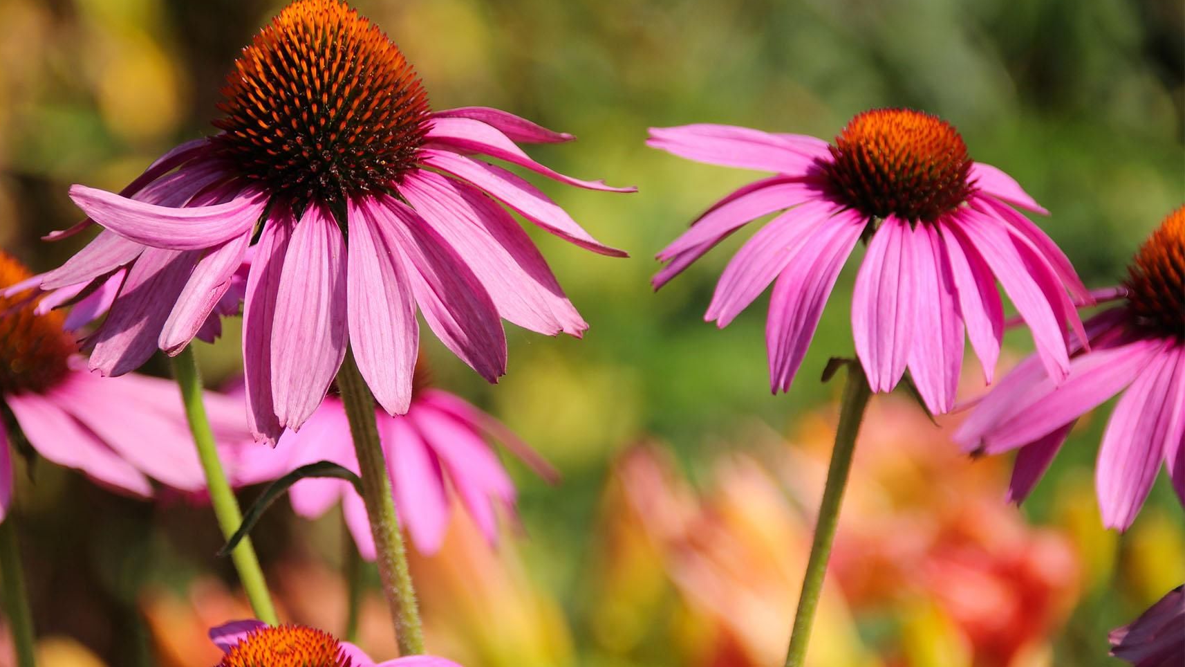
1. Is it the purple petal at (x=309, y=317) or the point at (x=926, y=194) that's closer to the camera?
the purple petal at (x=309, y=317)
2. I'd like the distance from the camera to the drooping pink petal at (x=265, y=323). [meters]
0.306 meters
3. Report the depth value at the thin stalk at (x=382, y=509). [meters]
0.315 meters
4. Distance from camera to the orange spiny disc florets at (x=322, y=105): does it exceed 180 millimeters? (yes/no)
yes
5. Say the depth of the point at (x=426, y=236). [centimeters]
32.2 centimeters
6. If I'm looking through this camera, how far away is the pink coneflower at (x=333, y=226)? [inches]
12.6 inches
